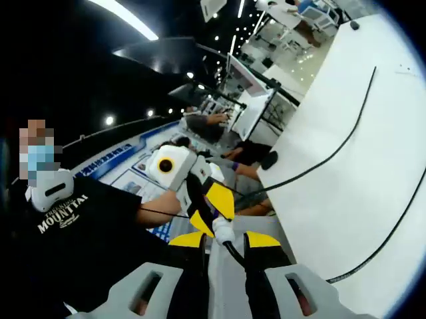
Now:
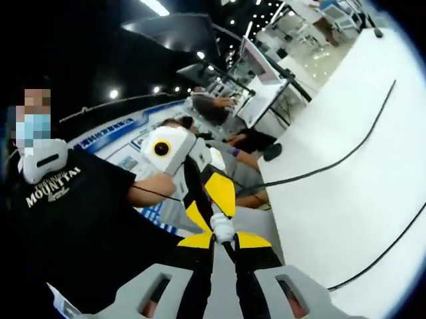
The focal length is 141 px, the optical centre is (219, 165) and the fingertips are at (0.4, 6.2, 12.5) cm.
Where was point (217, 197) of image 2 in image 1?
[217, 203]
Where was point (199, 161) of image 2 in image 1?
[200, 176]
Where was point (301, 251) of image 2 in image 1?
[309, 248]
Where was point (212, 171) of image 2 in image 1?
[212, 182]
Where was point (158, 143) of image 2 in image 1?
[162, 160]
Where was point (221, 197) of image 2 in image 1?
[221, 202]
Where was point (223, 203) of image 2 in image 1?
[223, 207]
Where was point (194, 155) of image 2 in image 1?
[196, 170]
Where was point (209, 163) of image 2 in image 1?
[209, 176]
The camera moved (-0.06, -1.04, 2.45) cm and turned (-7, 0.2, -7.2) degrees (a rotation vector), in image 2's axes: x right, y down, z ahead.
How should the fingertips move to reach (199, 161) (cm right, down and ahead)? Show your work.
Same point in image 1: (200, 176)
Lens distortion: small
Corrected for the turn = (200, 176) rotated by (7, -0.2, 7.2) degrees = (199, 156)
Disparity in y = 156 - 161 = -5 px, too small to triangulate
Estimated depth ≈ 19.0 cm
Right of the camera = (x - centre x) · depth / focal length = (199 - 219) · 19.0 / 141 = -2.7 cm
Down from the camera = (y - centre y) · depth / focal length = (161 - 165) · 19.0 / 141 = -0.5 cm
From the fingertips = (right, down, depth) - fingertips = (-2.7, -0.5, 19.0) - (0.4, 6.2, 12.5) = (-3.1, -6.7, 6.5) cm
Would closing now pinch that exact spot? no
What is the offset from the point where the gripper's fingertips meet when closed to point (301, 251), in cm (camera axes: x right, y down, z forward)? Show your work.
Same point in image 1: (309, 248)
Lens distortion: too large to triangulate
Estimated depth ≈ 21.3 cm
Right of the camera ≈ 17.1 cm
Down from the camera ≈ 17.9 cm
From the fingertips = (right, down, depth) - fingertips = (17.1, 17.9, 21.3) - (0.4, 6.2, 12.5) = (16.7, 11.7, 8.8) cm
Would closing now pinch that exact spot? no
